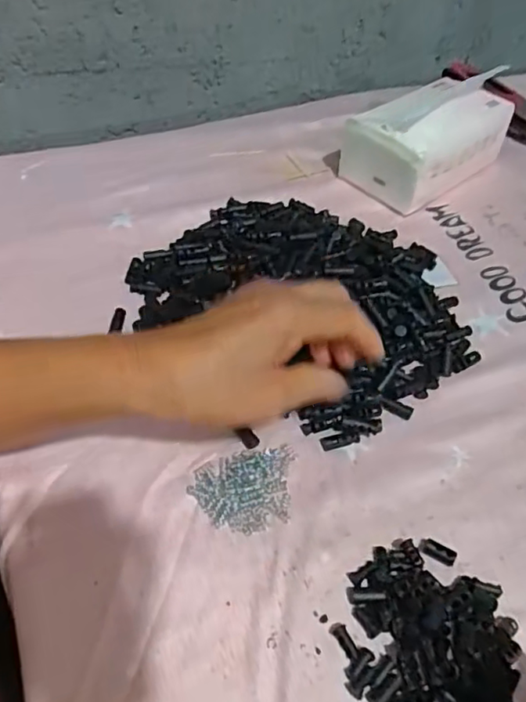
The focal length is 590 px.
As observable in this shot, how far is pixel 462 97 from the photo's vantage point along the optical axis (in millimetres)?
562

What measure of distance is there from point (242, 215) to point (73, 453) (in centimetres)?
25.3

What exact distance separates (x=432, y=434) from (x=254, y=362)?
0.162m

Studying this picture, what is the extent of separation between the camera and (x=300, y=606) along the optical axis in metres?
0.318

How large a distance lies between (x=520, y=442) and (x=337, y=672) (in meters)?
0.200

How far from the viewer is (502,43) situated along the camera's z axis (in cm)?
96.9

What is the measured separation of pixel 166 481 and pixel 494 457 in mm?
217

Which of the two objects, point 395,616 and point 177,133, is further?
point 177,133

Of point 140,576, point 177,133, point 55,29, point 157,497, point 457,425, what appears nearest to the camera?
point 140,576

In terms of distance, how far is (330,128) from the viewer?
25.66 inches

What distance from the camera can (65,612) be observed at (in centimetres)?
30.4

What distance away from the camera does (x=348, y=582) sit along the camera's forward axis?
32.8cm

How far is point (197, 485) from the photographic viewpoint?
0.358m

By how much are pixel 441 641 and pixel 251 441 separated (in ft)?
0.520

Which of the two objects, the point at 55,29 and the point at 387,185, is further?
the point at 55,29

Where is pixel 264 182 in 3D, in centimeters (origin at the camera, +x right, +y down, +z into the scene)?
(0.2, -16.3, 57.1)

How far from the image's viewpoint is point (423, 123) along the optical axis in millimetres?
539

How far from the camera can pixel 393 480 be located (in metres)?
0.374

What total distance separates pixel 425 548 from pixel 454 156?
0.375 metres

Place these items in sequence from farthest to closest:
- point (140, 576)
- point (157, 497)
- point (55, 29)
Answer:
point (55, 29) → point (157, 497) → point (140, 576)

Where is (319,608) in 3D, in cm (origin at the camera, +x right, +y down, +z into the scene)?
(3.1, 14.0, 31.8)

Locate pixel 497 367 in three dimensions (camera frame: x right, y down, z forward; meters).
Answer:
(0.177, 0.012, 0.443)

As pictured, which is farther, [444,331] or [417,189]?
[417,189]
